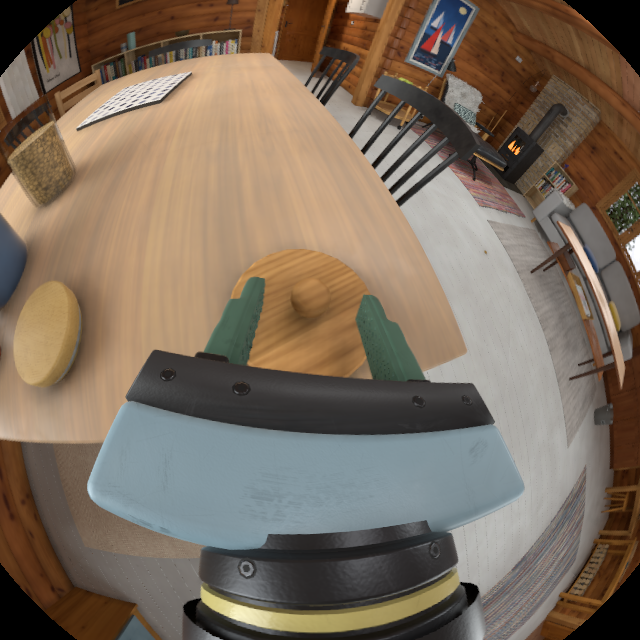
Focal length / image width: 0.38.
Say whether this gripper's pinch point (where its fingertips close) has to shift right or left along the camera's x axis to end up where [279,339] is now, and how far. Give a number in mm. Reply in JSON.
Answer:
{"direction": "left", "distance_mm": 23}

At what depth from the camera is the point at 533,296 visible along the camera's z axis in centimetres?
152.3

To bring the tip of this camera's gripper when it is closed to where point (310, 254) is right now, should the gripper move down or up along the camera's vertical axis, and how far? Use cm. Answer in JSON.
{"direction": "up", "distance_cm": 4.1}

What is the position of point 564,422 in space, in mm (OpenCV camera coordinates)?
(2067, 867, 1156)

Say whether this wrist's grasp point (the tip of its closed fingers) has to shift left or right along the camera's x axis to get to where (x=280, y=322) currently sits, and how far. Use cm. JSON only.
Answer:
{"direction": "left", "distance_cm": 2.3}

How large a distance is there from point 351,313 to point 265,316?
6.4 centimetres

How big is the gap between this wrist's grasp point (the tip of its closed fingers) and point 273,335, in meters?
0.038

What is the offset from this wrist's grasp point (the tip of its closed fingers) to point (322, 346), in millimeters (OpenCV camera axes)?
(6, 31, 17)

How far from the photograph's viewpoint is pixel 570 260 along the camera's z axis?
1.340m

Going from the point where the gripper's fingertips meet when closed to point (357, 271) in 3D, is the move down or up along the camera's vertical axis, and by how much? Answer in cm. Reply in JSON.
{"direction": "up", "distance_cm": 3.2}

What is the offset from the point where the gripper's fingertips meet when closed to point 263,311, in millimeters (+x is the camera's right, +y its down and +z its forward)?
(-35, 7, 17)

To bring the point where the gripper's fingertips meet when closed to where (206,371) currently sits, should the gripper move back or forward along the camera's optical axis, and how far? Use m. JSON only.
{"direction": "back", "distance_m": 0.093}

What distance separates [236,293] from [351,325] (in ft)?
0.290

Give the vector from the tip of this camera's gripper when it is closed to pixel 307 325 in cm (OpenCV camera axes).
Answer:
(-0.4, 1.7, 2.0)

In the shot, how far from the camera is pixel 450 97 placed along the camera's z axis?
5.906ft

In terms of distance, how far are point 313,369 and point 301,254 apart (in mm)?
93

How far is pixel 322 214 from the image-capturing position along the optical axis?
24.0 cm

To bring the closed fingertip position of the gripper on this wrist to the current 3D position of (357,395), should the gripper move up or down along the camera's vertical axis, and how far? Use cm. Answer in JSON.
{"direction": "down", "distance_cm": 3.4}

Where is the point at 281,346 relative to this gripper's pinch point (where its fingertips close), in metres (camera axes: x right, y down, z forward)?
(-0.022, 0.031, 0.010)

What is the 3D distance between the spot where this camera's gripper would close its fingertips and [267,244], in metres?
0.093
